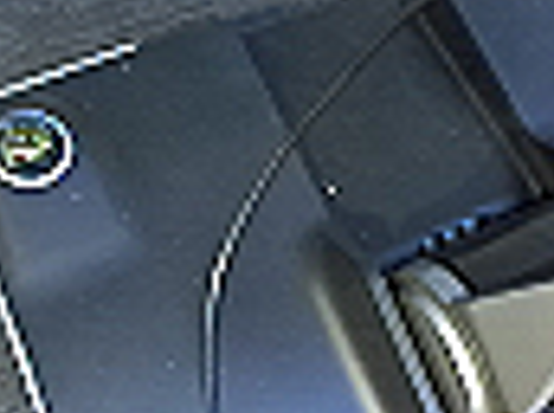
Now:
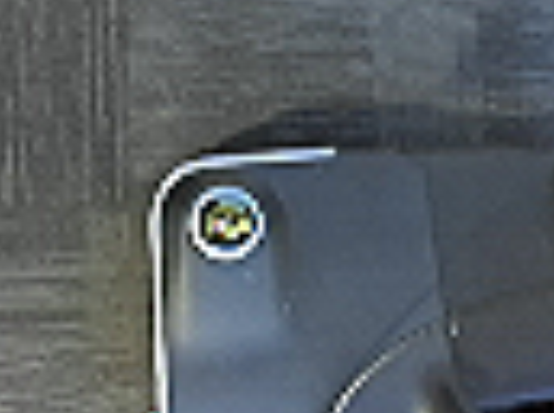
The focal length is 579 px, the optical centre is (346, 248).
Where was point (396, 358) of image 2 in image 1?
[267, 231]
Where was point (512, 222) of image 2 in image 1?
[364, 67]
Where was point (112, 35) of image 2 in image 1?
out of view
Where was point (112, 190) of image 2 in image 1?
out of view
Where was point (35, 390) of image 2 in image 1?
out of view
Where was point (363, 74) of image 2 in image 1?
out of view
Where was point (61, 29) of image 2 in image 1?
out of view
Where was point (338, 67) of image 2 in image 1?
out of view
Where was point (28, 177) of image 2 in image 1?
out of view
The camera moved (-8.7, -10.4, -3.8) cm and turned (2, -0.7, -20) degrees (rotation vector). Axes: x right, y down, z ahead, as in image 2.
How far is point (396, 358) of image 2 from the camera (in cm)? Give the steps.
Match in image 1: (267, 231)
Lens distortion: small
Corrected for the turn = (267, 231) rotated by (-2, 0.7, 20) degrees = (281, 226)
Parallax in y = 226 - 358 = -132 px
Pixels from centre = 226 - 248 = -22 px
Depth = (focal length · move down - pixels from centre · move ahead) / parallax = (579 · (-10.4) - (-22) · (-3.8)) / (-132) = (-6021.6 - 83.6) / (-132) = -6105.2 / (-132) = 46.3 cm
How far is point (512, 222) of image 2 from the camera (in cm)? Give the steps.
Match in image 1: (364, 67)
Lens distortion: small
Corrected for the turn = (364, 67) rotated by (-2, 0.7, 20) degrees = (428, 106)
Parallax in y = 106 - 222 = -116 px
Pixels from centre = 106 - 248 = -142 px
Depth = (focal length · move down - pixels from centre · move ahead) / parallax = (579 · (-10.4) - (-142) · (-3.8)) / (-116) = (-6021.6 - 539.6) / (-116) = -6561.2 / (-116) = 56.6 cm
